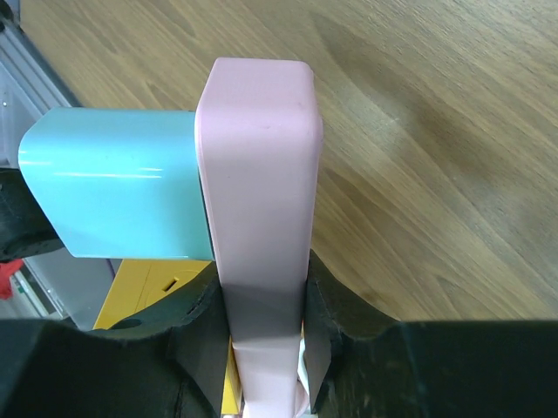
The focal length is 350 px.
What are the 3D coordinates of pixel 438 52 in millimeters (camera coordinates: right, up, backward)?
(80, 81, -173)

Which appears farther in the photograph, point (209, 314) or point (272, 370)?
point (272, 370)

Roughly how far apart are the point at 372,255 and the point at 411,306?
43 millimetres

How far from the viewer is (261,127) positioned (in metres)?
0.072

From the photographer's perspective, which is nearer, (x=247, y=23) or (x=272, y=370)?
(x=272, y=370)

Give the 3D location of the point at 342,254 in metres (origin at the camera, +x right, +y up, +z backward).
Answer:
(0.045, -0.032, -0.254)

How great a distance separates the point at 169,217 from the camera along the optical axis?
87 mm

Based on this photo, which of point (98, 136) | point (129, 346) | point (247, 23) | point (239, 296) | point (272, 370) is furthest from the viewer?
point (247, 23)

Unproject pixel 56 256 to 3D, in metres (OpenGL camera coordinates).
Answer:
(-0.383, -0.077, -0.581)

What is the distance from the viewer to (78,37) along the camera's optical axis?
359 millimetres

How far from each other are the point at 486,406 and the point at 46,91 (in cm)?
55.3

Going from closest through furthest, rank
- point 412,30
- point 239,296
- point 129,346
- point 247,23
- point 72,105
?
point 129,346 → point 239,296 → point 412,30 → point 247,23 → point 72,105

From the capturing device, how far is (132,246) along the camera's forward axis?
95mm

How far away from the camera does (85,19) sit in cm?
34.0

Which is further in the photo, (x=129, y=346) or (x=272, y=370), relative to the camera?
(x=272, y=370)

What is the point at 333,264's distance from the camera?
262mm

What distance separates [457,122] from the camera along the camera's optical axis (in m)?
0.179

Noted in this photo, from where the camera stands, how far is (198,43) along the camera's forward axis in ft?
0.868

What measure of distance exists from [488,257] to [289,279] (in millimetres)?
147

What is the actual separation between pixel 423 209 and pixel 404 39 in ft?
0.313

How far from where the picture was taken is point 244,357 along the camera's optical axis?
136 mm

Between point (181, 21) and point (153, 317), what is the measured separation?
0.259m

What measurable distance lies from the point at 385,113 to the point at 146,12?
0.225m
